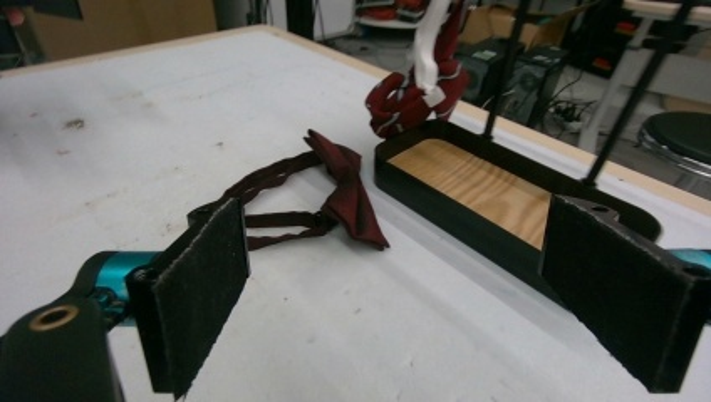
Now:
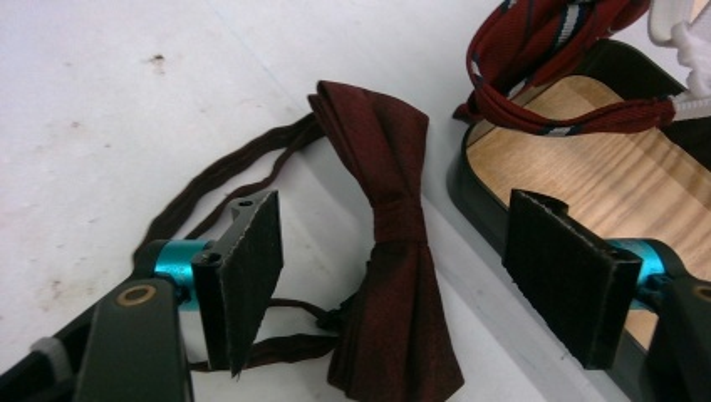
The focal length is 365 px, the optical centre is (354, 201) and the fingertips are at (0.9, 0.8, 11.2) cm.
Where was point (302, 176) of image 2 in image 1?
[299, 182]
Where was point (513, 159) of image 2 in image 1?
[405, 165]
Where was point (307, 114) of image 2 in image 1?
[302, 153]
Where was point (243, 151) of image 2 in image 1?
[269, 167]
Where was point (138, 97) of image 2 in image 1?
[210, 158]
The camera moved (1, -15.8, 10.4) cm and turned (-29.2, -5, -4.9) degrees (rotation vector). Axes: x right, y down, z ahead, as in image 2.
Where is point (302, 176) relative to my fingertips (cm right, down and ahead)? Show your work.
Same point in image 1: (299, 182)
Lens distortion: small
Corrected for the turn = (299, 182) rotated by (29.2, 5, 4.9) degrees = (336, -32)
Parallax in y = -32 - 176 = -208 px
Pixels from centre = -32 - 201 = -233 px
Depth = (focal length * move down - pixels from centre * move ahead) / parallax = (365 * (-15.8) - (-233) * 10.4) / (-208) = (-5767 - (-2423.2)) / (-208) = -3343.8 / (-208) = 16.1 cm
Right of the camera = (x - centre x) * depth / focal length = (302 - 354) * 16.1 / 365 = -2.3 cm
Down from the camera = (y - centre y) * depth / focal length = (176 - 201) * 16.1 / 365 = -1.1 cm
Offset = (right, down, depth) - fingertips = (-2.3, -1.1, 16.1) - (0.9, 0.8, 11.2) = (-3.2, -1.9, 4.9) cm
If I closed now, would that point be between the fingertips? no
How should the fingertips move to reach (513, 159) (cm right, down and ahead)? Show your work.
Same point in image 1: (405, 165)
Lens distortion: small
Corrected for the turn = (405, 165) rotated by (29.2, 5, 4.9) degrees = (466, -48)
Parallax in y = -48 - 159 = -207 px
Pixels from centre = -48 - 201 = -249 px
Depth = (focal length * move down - pixels from centre * move ahead) / parallax = (365 * (-15.8) - (-249) * 10.4) / (-207) = (-5767 - (-2589.6)) / (-207) = -3177.4 / (-207) = 15.3 cm
Right of the camera = (x - centre x) * depth / focal length = (513 - 354) * 15.3 / 365 = 6.7 cm
Down from the camera = (y - centre y) * depth / focal length = (159 - 201) * 15.3 / 365 = -1.8 cm
Offset = (right, down, depth) - fingertips = (6.7, -1.8, 15.3) - (0.9, 0.8, 11.2) = (5.8, -2.6, 4.1) cm
If I closed now, would that point be between the fingertips? no
